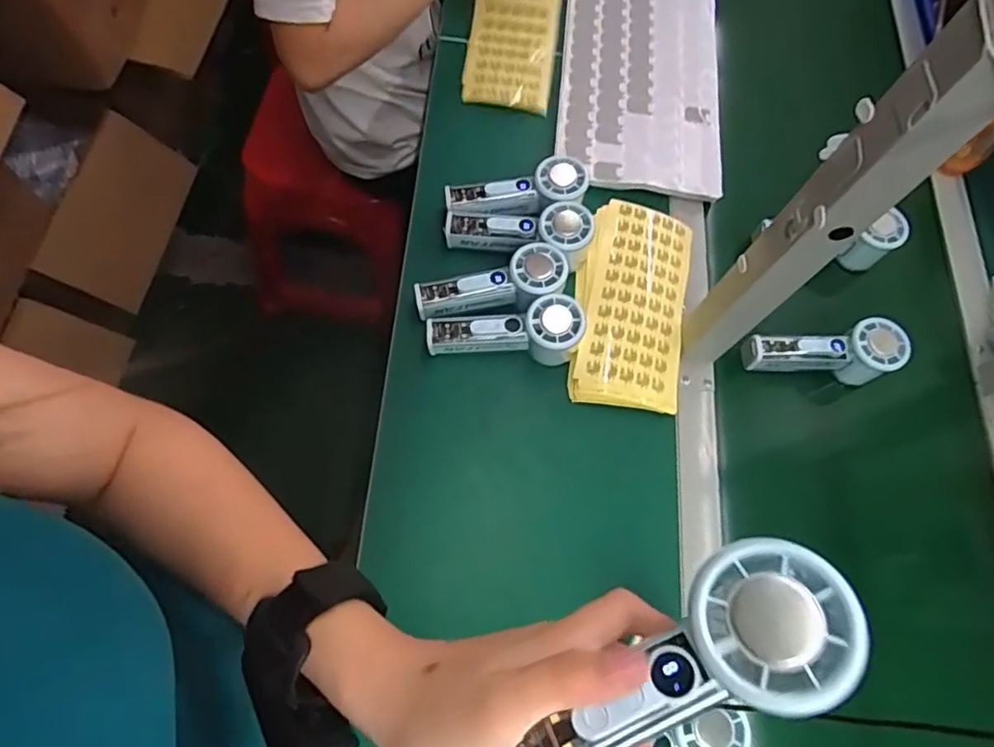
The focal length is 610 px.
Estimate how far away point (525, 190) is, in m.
0.630
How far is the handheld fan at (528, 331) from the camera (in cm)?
60.1
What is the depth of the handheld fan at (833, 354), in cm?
63.5
